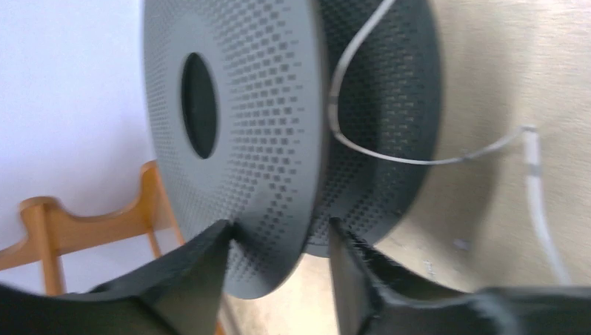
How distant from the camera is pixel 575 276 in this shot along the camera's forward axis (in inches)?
4.02

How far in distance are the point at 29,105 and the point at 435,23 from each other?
0.514 metres

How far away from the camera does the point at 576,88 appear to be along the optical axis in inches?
3.77

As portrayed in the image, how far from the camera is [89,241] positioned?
19.28 inches

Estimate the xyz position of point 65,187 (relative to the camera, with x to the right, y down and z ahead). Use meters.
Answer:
(-0.354, 0.031, 0.486)

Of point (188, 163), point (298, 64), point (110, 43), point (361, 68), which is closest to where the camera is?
point (298, 64)

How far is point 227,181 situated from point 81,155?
0.450 meters

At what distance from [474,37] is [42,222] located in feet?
1.498

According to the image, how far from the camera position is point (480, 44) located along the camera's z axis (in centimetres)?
11.5

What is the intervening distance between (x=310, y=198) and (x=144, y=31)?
0.188 meters

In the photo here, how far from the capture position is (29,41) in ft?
1.342

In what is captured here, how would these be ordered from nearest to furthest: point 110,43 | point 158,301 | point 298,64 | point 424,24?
1. point 158,301
2. point 298,64
3. point 424,24
4. point 110,43

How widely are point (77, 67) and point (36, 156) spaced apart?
0.140 metres

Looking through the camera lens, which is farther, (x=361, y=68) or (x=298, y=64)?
(x=361, y=68)

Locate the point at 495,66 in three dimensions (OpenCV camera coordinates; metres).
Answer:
(0.071, -0.036, 0.112)

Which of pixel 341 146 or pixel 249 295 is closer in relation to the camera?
pixel 249 295

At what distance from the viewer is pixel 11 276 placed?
464mm

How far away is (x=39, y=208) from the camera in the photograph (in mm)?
377

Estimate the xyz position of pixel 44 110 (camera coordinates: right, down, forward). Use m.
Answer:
(-0.349, -0.079, 0.440)

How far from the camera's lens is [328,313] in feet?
0.693

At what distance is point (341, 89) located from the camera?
0.167 meters

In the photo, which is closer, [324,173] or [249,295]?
[324,173]

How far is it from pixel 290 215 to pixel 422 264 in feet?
0.257
